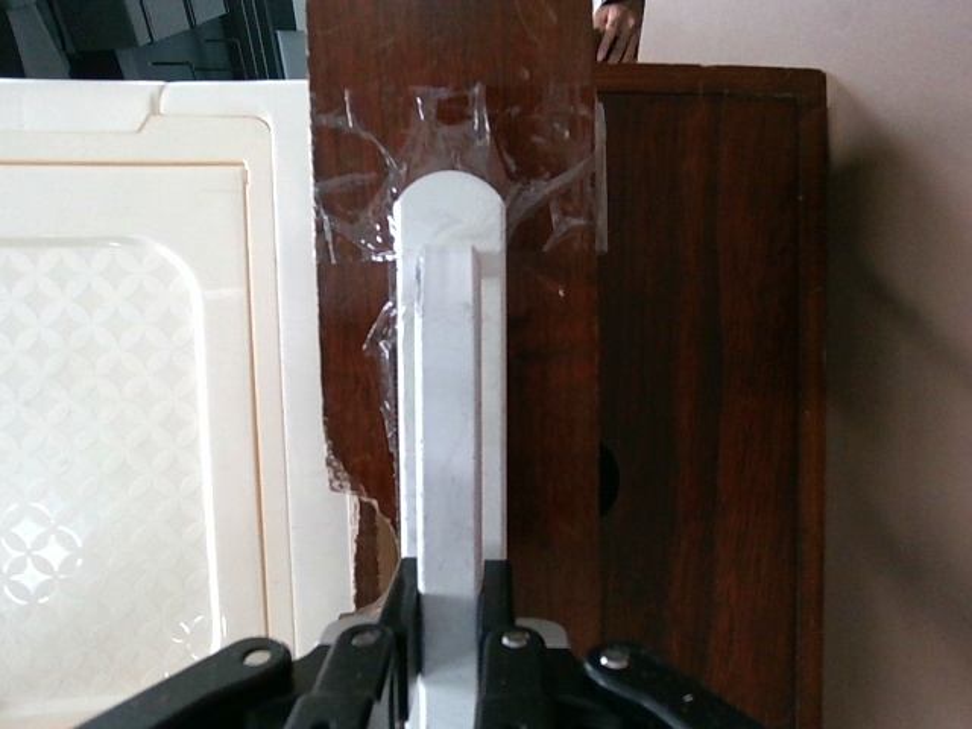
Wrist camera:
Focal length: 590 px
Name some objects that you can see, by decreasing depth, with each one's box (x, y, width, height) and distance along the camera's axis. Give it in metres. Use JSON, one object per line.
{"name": "brown wooden cabinet", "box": [595, 65, 231, 664], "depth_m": 0.263}
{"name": "clear tape", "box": [314, 84, 290, 375], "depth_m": 0.176}

